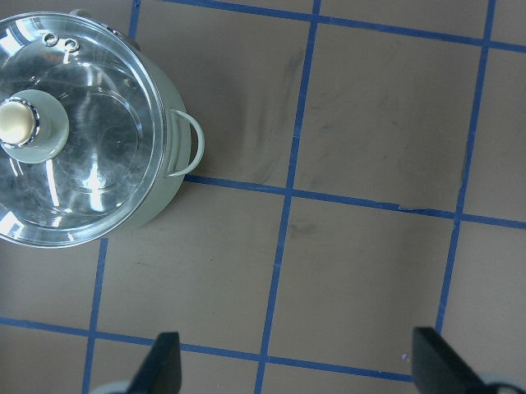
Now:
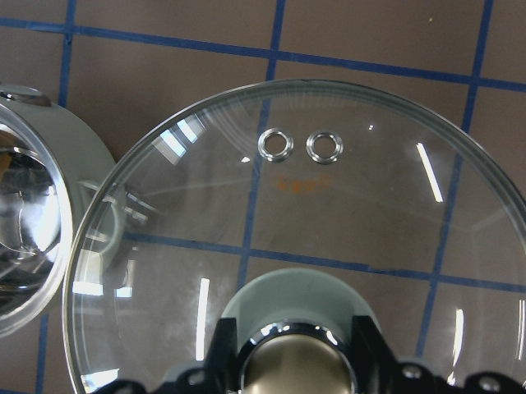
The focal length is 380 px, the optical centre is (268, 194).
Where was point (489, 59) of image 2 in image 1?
[497, 25]
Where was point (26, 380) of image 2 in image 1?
[80, 314]
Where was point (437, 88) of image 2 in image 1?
[454, 48]
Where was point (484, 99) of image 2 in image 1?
[494, 59]
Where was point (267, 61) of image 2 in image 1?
[309, 24]
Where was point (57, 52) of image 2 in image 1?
[127, 14]
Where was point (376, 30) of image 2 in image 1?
out of view
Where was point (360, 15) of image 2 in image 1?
out of view
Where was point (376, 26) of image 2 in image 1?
out of view
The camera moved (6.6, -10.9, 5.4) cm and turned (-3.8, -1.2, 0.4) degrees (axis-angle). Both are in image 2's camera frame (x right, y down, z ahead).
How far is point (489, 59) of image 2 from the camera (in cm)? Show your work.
Match in image 1: (497, 25)
Lens distortion: small
With the camera's turn undone = (497, 25) rotated by (3.8, 1.2, -0.4) degrees = (515, -10)
Shift in y = -10 - 59 = -69 px
Pixels from centre = -10 - 194 = -204 px
Depth = (focal length * move down - pixels from centre * move ahead) / shift = (380 * (-10.9) - (-204) * 5.4) / (-69) = (-4142 - (-1101.6)) / (-69) = -3040.4 / (-69) = 44.1 cm
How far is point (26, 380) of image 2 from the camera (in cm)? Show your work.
Match in image 1: (80, 314)
Lens distortion: small
With the camera's turn undone = (80, 314) rotated by (3.8, 1.2, -0.4) degrees = (94, 287)
Shift in y = 287 - 380 = -93 px
Pixels from centre = 287 - 194 = 93 px
Depth = (focal length * move down - pixels from centre * move ahead) / shift = (380 * (-10.9) - 93 * 5.4) / (-93) = (-4142 - 502.2) / (-93) = -4644.2 / (-93) = 49.9 cm
